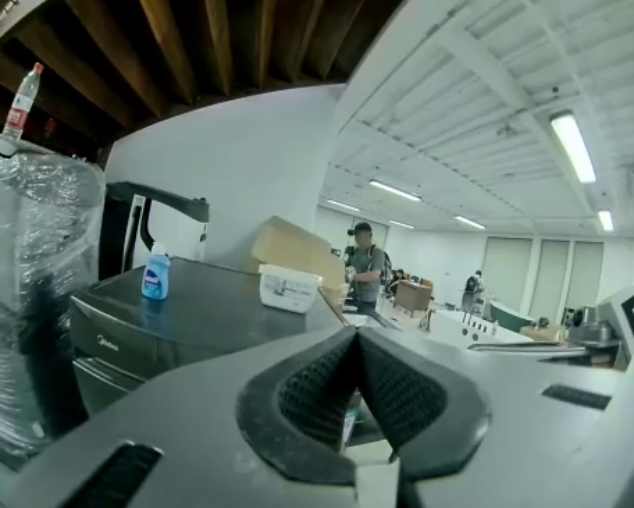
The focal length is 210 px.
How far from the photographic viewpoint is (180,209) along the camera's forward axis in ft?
3.441

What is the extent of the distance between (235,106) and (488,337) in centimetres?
347.7

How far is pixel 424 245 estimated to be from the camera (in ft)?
17.152

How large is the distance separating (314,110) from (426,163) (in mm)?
1846

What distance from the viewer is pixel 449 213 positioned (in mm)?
4136

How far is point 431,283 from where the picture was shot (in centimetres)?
476.9

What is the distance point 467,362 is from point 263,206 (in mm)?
1749

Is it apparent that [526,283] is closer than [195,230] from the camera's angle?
No

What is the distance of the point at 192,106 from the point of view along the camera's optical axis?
127.1 centimetres

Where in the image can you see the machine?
[159, 326]

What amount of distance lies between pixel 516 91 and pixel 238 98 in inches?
83.91

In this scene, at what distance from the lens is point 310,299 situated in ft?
1.772

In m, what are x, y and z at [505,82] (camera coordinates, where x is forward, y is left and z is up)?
(0.795, -1.268, 1.161)

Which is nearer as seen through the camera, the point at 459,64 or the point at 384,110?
the point at 459,64

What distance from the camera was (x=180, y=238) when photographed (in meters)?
1.077

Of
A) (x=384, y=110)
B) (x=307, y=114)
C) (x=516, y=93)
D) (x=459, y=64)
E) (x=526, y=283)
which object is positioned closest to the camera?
(x=516, y=93)

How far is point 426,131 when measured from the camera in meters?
1.989

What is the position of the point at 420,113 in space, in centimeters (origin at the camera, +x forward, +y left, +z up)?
(171.8, -105.4, 146.4)
